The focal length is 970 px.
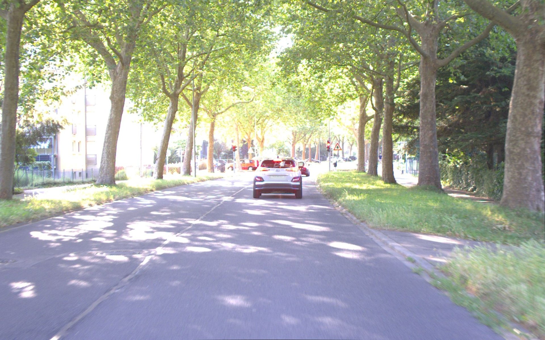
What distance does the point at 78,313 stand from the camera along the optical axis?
32.7 ft

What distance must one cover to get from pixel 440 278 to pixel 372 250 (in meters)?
4.72

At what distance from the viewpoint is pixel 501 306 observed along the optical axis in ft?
31.9

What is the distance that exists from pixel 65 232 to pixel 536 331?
14294 millimetres

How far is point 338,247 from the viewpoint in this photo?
17547 mm

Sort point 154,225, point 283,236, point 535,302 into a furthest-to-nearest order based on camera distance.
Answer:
point 154,225 > point 283,236 > point 535,302

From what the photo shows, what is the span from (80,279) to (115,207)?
748 inches

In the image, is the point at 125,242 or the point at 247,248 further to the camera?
the point at 125,242

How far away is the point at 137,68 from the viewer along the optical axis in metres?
45.8

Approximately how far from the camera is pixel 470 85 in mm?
51347

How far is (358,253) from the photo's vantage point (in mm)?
16357

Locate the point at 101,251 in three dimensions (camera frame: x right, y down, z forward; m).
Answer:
(-2.91, 1.46, 16.74)

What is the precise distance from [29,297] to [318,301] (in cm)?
330

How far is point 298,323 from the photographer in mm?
9294

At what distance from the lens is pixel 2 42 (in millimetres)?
33206

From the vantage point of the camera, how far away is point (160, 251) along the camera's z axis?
1656 centimetres

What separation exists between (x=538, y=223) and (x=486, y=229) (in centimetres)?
195

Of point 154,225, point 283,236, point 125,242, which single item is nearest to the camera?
point 125,242

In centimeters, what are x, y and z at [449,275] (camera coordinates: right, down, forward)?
(232, 141, 1264)

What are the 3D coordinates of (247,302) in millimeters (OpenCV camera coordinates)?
(-257, 1471, 10569)

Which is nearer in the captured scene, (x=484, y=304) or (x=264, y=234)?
(x=484, y=304)

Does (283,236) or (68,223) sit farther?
(68,223)

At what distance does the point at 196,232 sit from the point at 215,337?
41.4 ft
